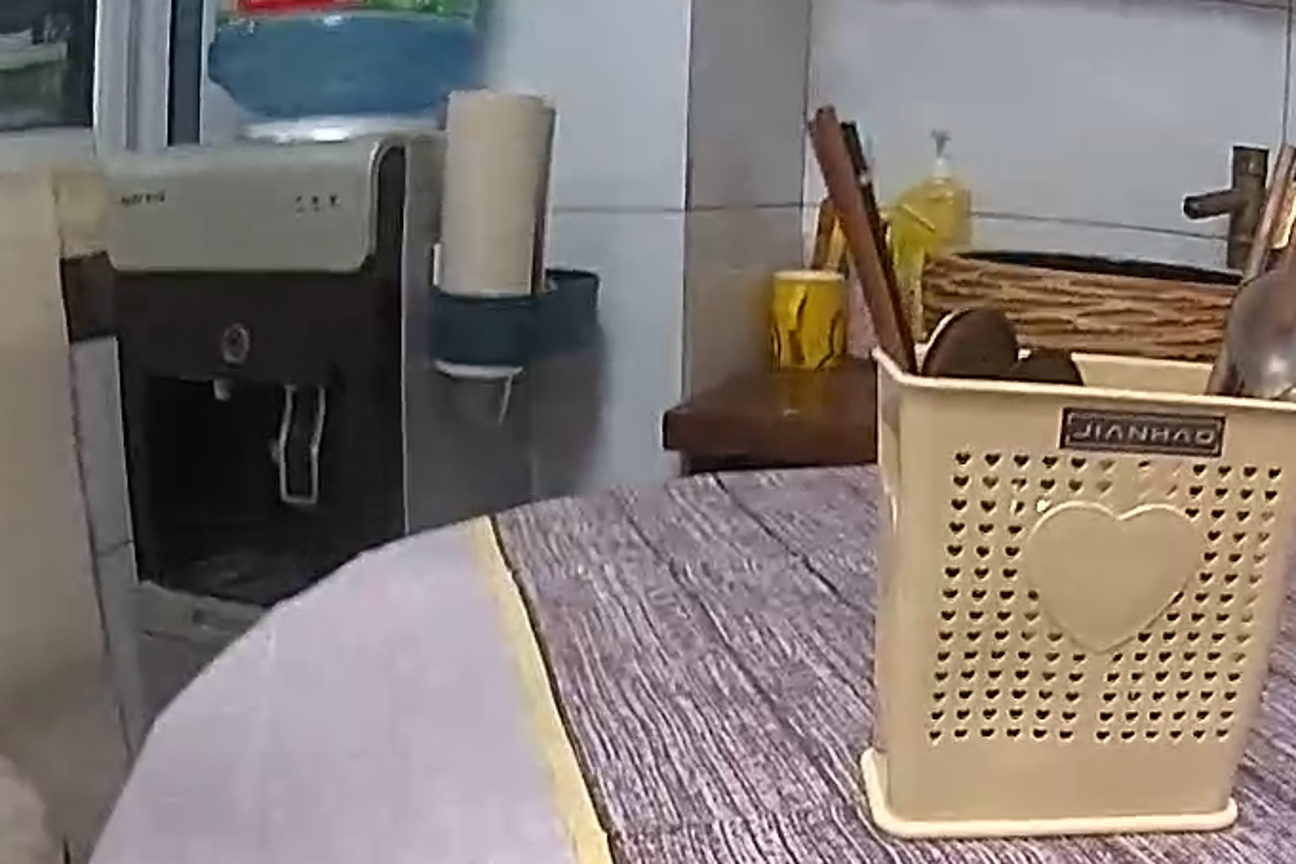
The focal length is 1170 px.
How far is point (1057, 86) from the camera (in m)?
1.296
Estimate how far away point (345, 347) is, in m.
0.871
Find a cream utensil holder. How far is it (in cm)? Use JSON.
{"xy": [1085, 554], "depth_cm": 35.1}
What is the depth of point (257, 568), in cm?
100.1
